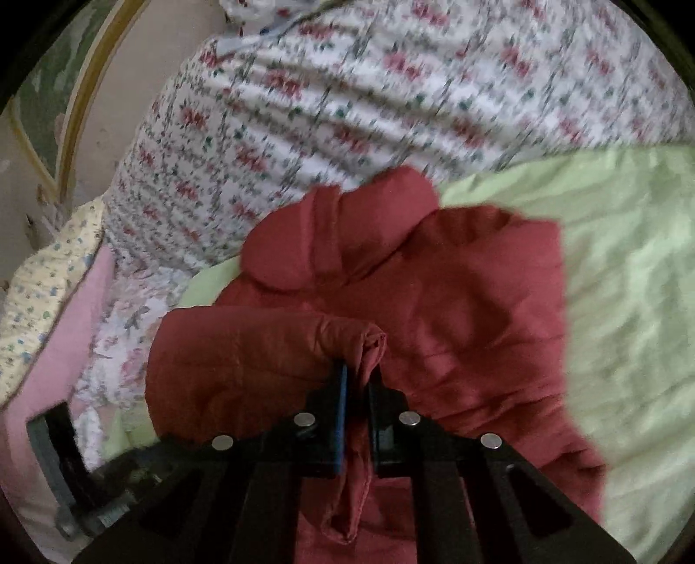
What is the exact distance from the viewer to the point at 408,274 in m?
0.19

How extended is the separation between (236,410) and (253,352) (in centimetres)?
3.8

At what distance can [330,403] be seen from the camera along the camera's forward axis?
0.269ft

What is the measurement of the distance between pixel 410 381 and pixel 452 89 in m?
0.30

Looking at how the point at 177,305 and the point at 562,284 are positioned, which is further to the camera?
the point at 177,305

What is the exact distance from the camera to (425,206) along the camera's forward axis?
10.09 inches

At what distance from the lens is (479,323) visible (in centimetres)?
15.2

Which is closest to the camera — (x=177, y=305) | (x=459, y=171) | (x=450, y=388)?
(x=450, y=388)

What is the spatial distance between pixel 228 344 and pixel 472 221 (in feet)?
0.71

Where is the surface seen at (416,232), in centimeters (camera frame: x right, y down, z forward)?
(6.3, -6.3, 25.3)

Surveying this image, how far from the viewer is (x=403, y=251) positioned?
0.26 m

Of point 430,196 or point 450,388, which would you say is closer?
point 450,388

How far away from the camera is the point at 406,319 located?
0.18 metres

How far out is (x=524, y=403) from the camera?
0.13 m

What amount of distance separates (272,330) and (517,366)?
0.479ft

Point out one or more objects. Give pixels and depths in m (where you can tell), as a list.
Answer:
- red padded jacket [435, 304]: 0.172 m
- green sheet [630, 282]
- floral bedding [348, 87]: 0.234 m

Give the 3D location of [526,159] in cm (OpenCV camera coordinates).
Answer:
(22.0, -17.4, 25.1)

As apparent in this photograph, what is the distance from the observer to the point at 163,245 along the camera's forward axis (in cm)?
48.5
